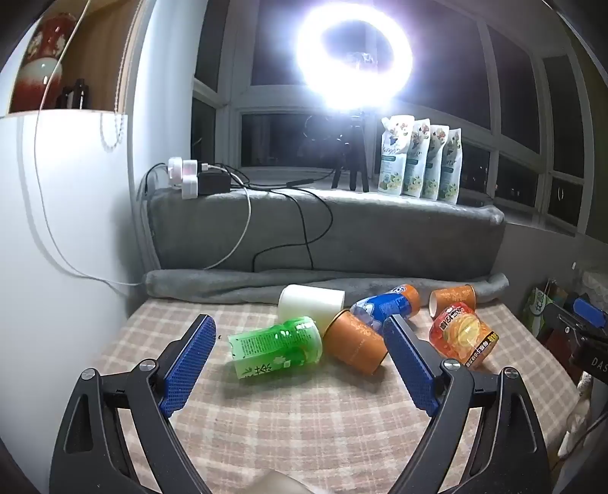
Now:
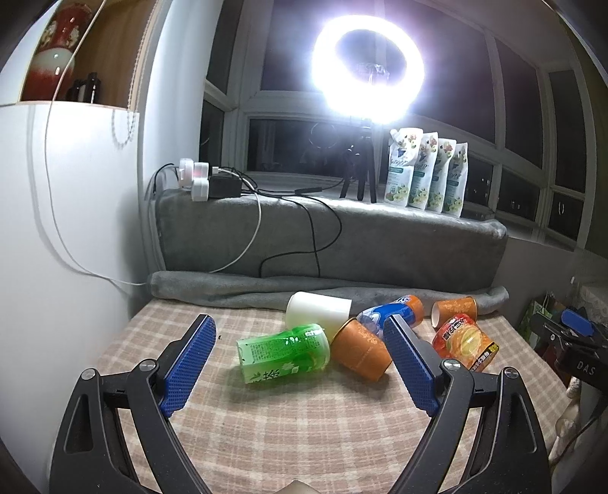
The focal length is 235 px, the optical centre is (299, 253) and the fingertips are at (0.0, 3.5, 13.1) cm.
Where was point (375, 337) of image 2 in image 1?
[368, 328]
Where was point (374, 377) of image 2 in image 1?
[369, 369]
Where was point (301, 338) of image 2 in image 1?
[291, 331]
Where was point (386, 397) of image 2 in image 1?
[382, 389]
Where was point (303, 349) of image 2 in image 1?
[294, 342]
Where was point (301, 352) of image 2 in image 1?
[293, 346]
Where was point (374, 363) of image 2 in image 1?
[368, 356]
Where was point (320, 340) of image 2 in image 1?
[312, 333]
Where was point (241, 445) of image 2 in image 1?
[234, 441]
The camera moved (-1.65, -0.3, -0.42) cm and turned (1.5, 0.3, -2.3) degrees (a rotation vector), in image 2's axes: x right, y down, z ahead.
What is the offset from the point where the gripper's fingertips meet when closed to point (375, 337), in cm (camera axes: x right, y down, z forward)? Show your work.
Match in image 1: (368, 328)
Lens distortion: too large to triangulate
Depth by eye: about 29.2 cm
Right of the camera: about 10.2 cm
Down from the camera: about 11.4 cm
From the fingertips = (right, down, depth) - fingertips = (10.2, 11.4, 29.2) - (0.0, 3.5, 13.1) = (10.2, 7.9, 16.1) cm
Between the fingers? no
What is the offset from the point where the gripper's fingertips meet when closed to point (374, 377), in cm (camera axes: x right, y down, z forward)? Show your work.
Match in image 1: (369, 369)
Lens distortion: too large to triangulate
Depth by eye: about 26.3 cm
Right of the camera: about 9.7 cm
Down from the camera: about 16.2 cm
From the fingertips = (right, down, depth) - fingertips = (9.7, 16.2, 26.3) - (0.0, 3.5, 13.1) = (9.7, 12.7, 13.2) cm
Between the fingers? no
